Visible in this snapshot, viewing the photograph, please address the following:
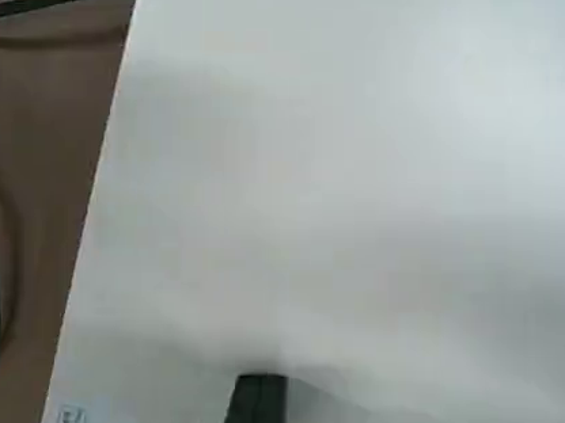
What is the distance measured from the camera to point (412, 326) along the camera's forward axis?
147 millimetres

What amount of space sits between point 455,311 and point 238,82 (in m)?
0.087

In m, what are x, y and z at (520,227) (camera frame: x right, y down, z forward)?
(0.065, 0.004, 0.141)

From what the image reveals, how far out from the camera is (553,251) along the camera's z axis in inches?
5.57

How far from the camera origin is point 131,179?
0.146 metres

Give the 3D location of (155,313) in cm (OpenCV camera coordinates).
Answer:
(-3.7, 3.0, 15.1)

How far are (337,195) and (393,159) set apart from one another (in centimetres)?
1.8

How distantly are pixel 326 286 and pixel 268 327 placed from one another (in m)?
0.021

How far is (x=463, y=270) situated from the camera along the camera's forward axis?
14.4 cm

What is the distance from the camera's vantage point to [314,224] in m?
0.145

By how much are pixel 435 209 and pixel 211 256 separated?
0.063 meters

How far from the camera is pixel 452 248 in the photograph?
143 mm

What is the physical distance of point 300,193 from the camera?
14.4cm

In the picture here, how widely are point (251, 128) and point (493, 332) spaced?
0.088m

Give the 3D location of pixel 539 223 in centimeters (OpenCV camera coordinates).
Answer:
(7.0, 0.3, 14.1)

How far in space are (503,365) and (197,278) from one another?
0.297 feet

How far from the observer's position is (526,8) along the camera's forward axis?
0.133m

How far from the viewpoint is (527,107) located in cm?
13.7
